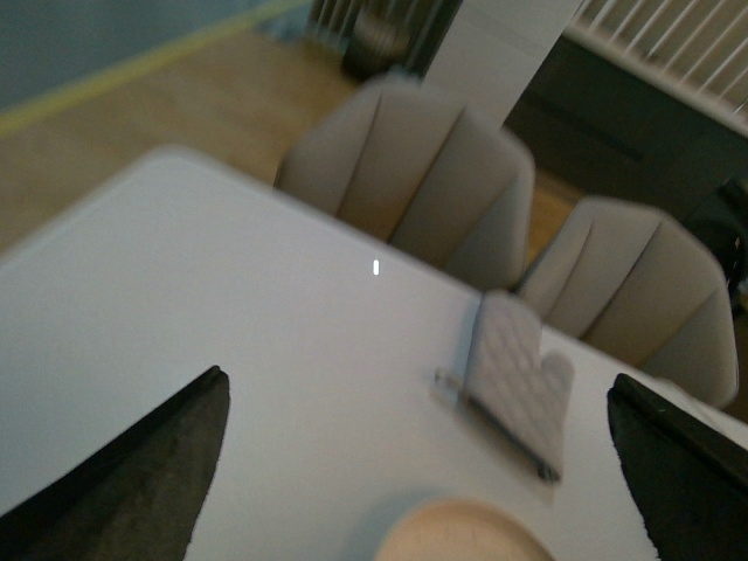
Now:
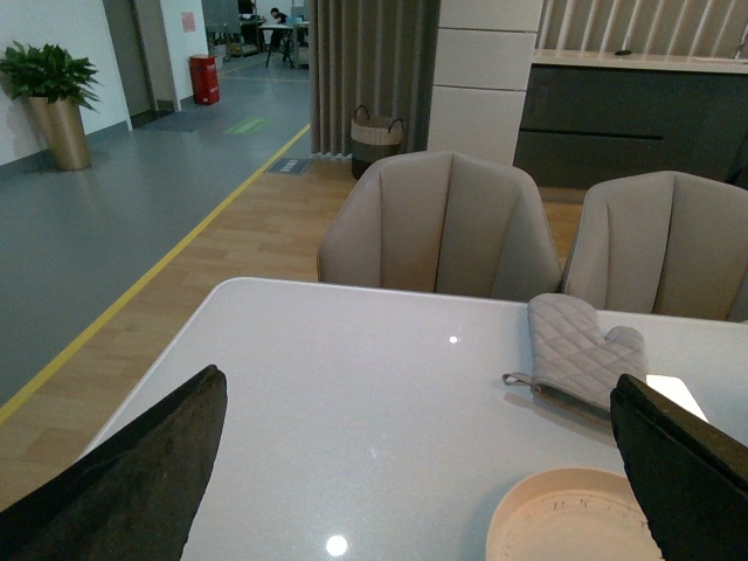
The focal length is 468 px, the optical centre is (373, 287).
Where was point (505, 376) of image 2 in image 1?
[437, 371]
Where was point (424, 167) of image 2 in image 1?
[429, 109]
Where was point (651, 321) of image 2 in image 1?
[586, 356]
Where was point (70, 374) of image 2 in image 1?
out of view
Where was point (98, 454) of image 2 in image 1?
on the gripper
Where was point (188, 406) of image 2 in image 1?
on the gripper
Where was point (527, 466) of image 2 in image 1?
[429, 478]
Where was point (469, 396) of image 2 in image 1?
[394, 383]
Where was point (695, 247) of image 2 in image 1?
[648, 292]
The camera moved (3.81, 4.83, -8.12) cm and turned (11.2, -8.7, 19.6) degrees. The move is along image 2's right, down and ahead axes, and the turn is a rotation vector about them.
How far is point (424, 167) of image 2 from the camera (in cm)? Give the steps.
Match in image 1: (429, 109)
Lens distortion: small
Without the rotation = (429, 109) rotated by (-11.2, 8.7, -19.6) degrees = (450, 184)
Disparity in x = 450 - 424 = 26 px
Pixels from centre = 450 - 373 = 77 px
Depth = (focal length · move right - pixels from centre · move ahead) / disparity = (468 · 3.81 - 77 · (-8.12)) / 26 = (1783.08 - (-625.24)) / 26 = 2408.32 / 26 = 92.6 cm
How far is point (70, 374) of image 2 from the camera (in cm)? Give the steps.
Match in image 1: out of view, so can't triangulate
Depth ≈ 157.2 cm
